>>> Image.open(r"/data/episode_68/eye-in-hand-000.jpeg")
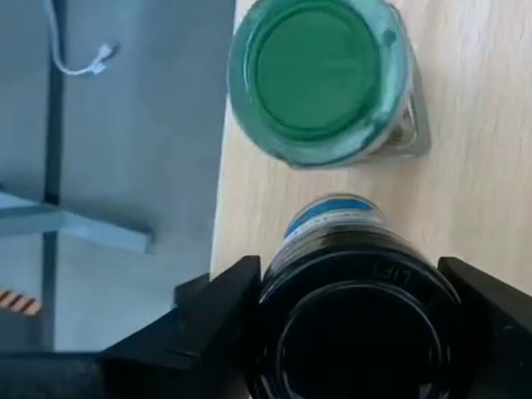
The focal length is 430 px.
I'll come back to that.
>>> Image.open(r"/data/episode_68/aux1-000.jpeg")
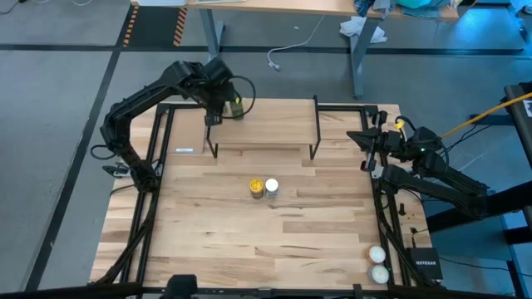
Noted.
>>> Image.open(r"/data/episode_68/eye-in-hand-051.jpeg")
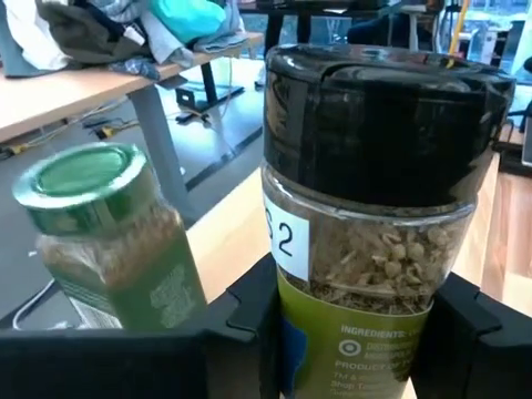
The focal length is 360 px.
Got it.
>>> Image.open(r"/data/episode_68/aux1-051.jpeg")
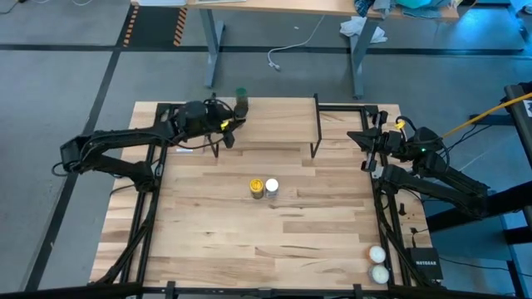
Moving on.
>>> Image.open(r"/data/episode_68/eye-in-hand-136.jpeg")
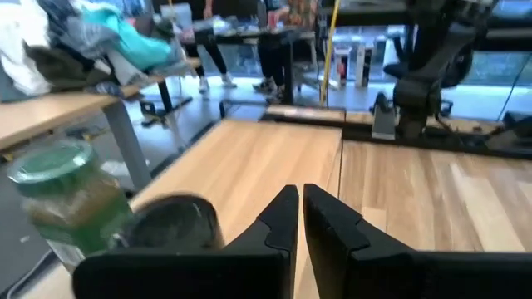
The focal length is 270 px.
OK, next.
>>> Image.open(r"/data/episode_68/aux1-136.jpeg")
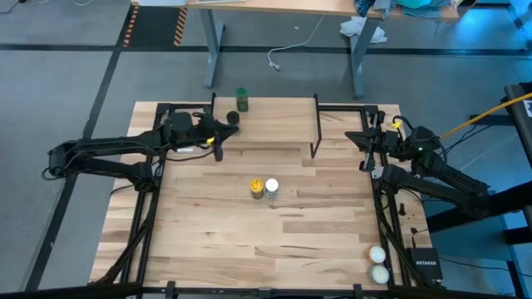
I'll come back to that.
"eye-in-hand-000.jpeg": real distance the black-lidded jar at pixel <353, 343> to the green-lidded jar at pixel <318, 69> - 6 cm
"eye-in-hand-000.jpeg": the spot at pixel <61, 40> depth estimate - 142 cm
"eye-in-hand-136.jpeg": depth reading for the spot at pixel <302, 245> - 23 cm
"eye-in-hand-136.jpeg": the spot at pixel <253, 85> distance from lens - 343 cm
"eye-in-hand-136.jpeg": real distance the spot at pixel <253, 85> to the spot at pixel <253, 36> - 147 cm
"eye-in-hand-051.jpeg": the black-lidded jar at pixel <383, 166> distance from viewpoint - 6 cm
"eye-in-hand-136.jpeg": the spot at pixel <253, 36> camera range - 197 cm
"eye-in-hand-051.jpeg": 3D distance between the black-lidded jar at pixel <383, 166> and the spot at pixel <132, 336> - 4 cm
